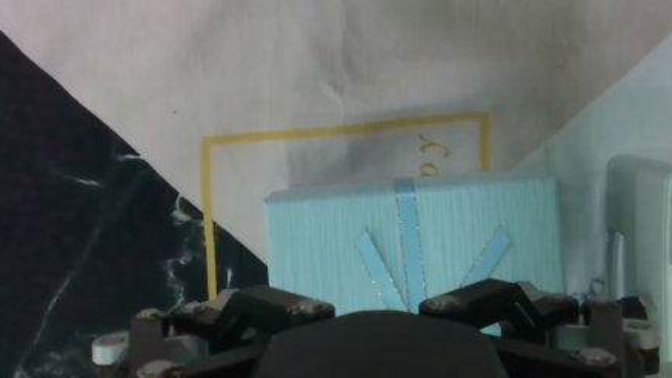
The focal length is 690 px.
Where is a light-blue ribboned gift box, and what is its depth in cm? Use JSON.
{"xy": [379, 245], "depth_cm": 35.3}
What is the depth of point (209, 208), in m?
0.421
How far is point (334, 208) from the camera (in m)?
0.353
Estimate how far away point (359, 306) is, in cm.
35.4
